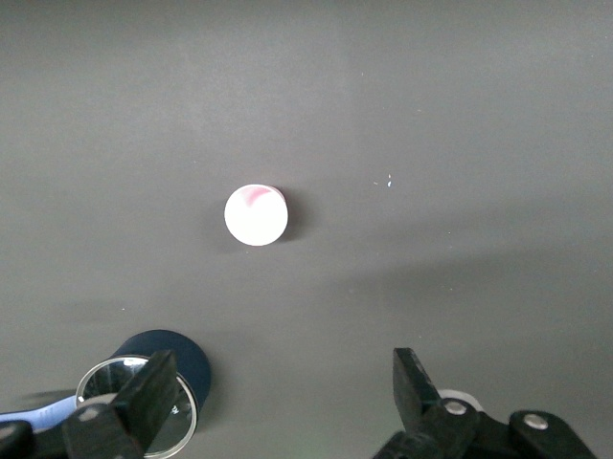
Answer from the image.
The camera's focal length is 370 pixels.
1. Find the depth of the spot at pixel (x=381, y=59).
a: 37.6 in b: 18.6 in c: 26.5 in d: 53.5 in
b: 18.6 in
2. If I'm looking through this camera, how far away is the spot at pixel (x=349, y=334)?
a: 95.5 in b: 46.0 in c: 22.2 in
c: 22.2 in
3. What depth would a depth sensor at the camera report for the spot at pixel (x=278, y=173)?
a: 36.1 in b: 64.5 in c: 115.3 in d: 20.2 in
d: 20.2 in
4. What distance is the spot at pixel (x=505, y=172) from the camera at?
a: 10.4 in b: 19.6 in c: 36.9 in
b: 19.6 in
5. Which one is more distant from the lens: the spot at pixel (x=168, y=120) or the spot at pixel (x=35, y=371)?
a: the spot at pixel (x=35, y=371) b: the spot at pixel (x=168, y=120)
a: the spot at pixel (x=35, y=371)
